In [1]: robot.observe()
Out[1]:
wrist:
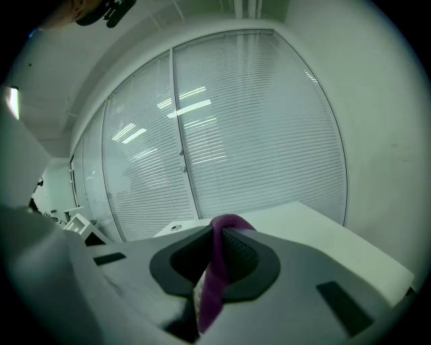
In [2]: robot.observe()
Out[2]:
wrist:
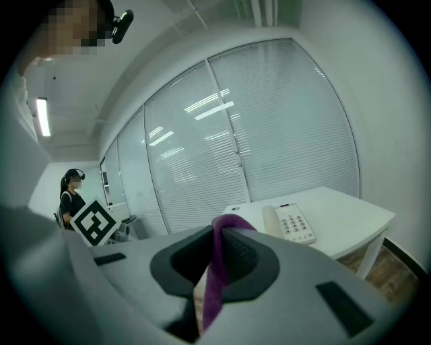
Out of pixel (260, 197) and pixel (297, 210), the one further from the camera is pixel (260, 197).
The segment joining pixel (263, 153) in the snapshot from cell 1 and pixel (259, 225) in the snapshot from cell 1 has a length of 37.6 centimetres.
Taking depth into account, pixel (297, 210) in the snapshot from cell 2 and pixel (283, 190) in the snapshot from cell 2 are 40.9 centimetres apart.
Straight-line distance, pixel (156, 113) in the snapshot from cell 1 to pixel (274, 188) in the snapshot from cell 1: 93.6 centimetres.
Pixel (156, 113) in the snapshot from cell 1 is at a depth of 62.9 centimetres.
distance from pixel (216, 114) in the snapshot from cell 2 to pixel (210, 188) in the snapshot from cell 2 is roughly 66.9 centimetres
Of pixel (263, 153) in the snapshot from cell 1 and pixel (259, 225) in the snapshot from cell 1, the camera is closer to pixel (259, 225) in the snapshot from cell 1.
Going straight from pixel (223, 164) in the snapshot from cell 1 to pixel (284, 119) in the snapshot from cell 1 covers 45.9 centimetres.
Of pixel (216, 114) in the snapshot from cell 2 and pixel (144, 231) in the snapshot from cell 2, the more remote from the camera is pixel (144, 231) in the snapshot from cell 2.
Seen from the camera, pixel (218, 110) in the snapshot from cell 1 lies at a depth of 55.4 centimetres.
